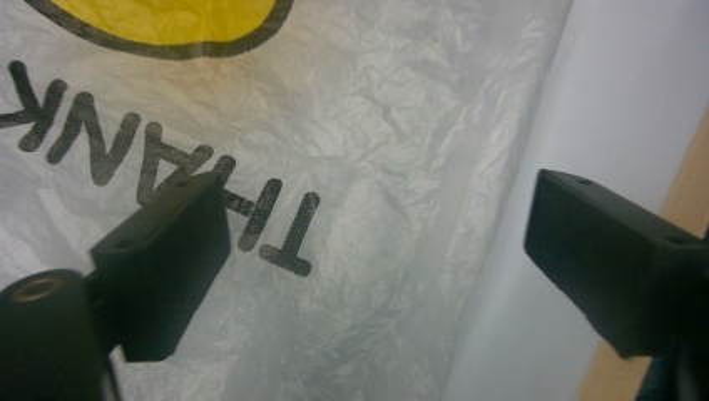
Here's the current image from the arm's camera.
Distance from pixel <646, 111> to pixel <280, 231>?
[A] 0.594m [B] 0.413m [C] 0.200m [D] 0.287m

C

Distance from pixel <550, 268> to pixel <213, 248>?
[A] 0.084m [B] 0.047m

A

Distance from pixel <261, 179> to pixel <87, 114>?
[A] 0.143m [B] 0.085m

B

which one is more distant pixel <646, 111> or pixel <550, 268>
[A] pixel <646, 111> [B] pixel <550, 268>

A

